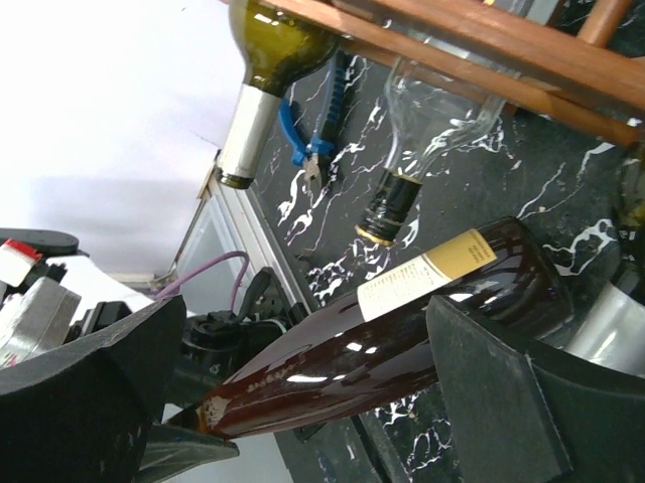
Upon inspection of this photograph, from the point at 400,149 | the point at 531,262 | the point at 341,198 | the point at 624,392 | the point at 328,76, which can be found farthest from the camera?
the point at 328,76

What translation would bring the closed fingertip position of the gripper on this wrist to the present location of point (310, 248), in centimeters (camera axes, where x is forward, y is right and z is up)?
(33.4, -0.7, 1.3)

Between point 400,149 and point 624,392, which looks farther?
point 400,149

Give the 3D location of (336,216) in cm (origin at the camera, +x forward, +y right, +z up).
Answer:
(45.3, 1.4, 2.5)

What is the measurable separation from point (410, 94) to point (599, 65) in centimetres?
15.6

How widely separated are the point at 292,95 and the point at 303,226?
16.7 centimetres

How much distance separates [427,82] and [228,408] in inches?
9.32

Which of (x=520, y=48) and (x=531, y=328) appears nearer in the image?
(x=520, y=48)

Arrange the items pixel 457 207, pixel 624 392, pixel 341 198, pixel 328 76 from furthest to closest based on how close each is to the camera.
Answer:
pixel 328 76, pixel 341 198, pixel 457 207, pixel 624 392

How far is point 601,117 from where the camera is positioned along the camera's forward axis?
7.80 inches

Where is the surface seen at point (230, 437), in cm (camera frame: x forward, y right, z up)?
(29.5, -6.3, -13.4)

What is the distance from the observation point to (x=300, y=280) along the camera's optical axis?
49.2cm

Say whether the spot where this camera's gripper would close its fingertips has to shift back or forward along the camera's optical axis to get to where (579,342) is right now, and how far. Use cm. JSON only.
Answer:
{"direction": "forward", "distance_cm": 4.0}

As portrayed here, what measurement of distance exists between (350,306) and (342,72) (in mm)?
286

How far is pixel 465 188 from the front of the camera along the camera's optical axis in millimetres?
341

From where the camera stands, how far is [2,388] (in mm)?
68

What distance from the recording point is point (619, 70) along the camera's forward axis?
0.346 feet

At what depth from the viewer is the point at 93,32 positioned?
1.516 feet

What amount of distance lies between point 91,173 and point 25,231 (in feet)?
0.40

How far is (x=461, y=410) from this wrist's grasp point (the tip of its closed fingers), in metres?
0.06

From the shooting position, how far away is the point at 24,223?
23.78 inches

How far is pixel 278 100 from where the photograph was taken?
28.6 cm

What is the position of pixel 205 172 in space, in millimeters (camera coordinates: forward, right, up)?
(669, -181, 106)

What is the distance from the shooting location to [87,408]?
0.08 m

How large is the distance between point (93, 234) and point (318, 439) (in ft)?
1.53

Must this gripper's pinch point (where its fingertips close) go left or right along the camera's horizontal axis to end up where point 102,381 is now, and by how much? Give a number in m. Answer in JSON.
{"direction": "left", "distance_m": 0.040}

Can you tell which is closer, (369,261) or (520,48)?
(520,48)
